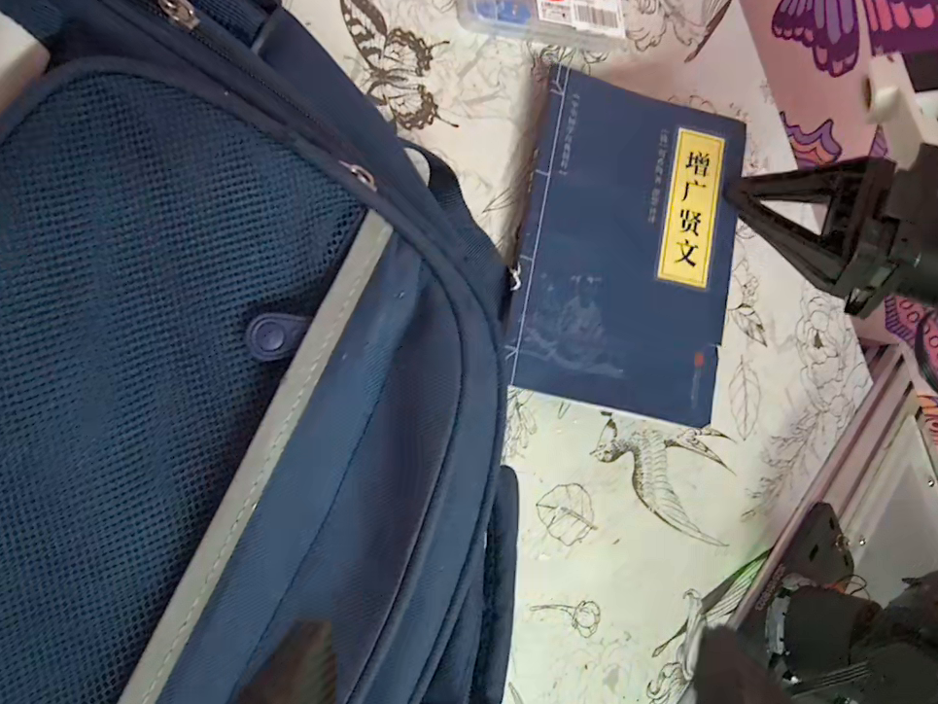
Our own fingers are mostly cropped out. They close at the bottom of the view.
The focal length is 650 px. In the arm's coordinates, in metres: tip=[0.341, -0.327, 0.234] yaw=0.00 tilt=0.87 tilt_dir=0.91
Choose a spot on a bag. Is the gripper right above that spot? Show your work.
Bag: at (59, 297)
Where the gripper would land: (238, 536)
Offset right in the picture ≈ -0.053 m
Offset up in the picture ≈ 0.066 m
Picture right, in the arm's axes = (cos(yaw), sin(yaw)) = (cos(0.00), sin(0.00)) = (1.000, 0.000)
Picture up, in the arm's axes = (-sin(yaw), cos(yaw)) = (0.000, 1.000)
Move = offset right · picture right + offset up · picture up = -0.053 · (1.000, 0.000) + 0.066 · (0.000, 1.000) = (-0.053, 0.066) m
New position = tip + move = (0.341, -0.327) + (-0.053, 0.066) = (0.288, -0.261) m
Length of the move = √((-0.053)² + 0.066²) = 0.085 m
Lined up (within 0.02 m)? 0.085 ≥ 0.02, so no
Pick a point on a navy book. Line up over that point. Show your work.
Navy book: at (630, 224)
Where the gripper would land: (238, 536)
Offset right in the picture ≈ 0.236 m
Offset up in the picture ≈ 0.146 m
Picture right, in the arm's axes = (cos(yaw), sin(yaw)) = (cos(0.00), sin(0.00)) = (1.000, 0.000)
Picture up, in the arm's axes = (-sin(yaw), cos(yaw)) = (0.000, 1.000)
Move = offset right · picture right + offset up · picture up = 0.236 · (1.000, 0.000) + 0.146 · (0.000, 1.000) = (0.236, 0.146) m
New position = tip + move = (0.341, -0.327) + (0.236, 0.146) = (0.577, -0.181) m
Length of the move = √(0.236² + 0.146²) = 0.278 m
Lined up before the move (within 0.02 m)? 0.278 ≥ 0.02, so no
